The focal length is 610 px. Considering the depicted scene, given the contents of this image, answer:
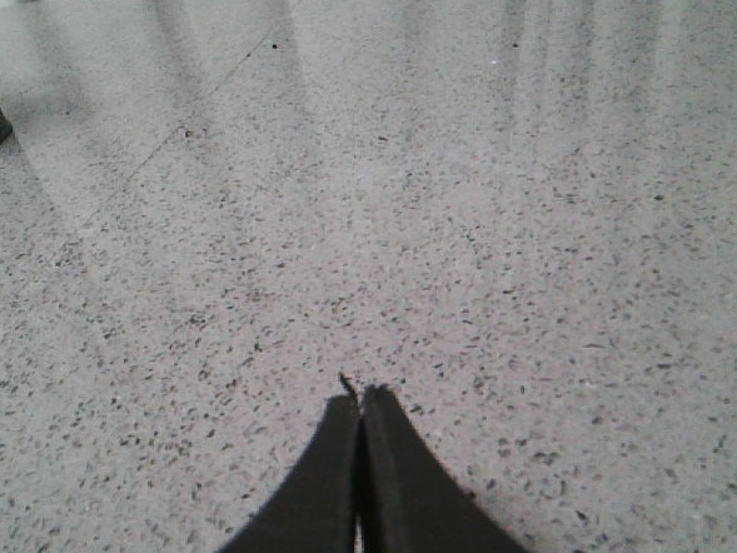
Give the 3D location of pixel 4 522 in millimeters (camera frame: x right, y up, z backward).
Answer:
(-95, -64, -162)

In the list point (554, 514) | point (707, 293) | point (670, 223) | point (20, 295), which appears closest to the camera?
point (554, 514)

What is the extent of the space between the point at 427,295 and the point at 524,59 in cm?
20.1

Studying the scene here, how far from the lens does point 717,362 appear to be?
6.44 inches

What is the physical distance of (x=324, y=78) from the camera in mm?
373

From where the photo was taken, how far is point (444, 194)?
9.81 inches

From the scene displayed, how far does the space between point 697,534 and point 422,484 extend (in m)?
0.084

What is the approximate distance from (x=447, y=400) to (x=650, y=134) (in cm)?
16.2

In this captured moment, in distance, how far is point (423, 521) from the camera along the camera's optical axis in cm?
7.3

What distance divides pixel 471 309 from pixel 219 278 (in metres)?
0.096

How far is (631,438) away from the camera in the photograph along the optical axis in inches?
5.93

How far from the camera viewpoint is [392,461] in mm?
87

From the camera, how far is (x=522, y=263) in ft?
0.682

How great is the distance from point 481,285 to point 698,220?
7.8 centimetres

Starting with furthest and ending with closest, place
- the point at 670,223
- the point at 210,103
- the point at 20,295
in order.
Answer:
the point at 210,103 > the point at 20,295 > the point at 670,223

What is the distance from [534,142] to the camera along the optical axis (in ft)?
0.884

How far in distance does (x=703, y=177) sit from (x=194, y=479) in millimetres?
203

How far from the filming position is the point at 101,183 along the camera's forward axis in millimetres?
307

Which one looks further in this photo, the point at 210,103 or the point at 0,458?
the point at 210,103

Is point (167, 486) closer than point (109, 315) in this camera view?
Yes

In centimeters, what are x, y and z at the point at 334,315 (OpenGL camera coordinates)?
(-1.1, -1.3, -20.3)

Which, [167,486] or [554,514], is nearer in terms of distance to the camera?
[554,514]

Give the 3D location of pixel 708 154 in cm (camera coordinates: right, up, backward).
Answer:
(13.2, 4.7, -24.0)
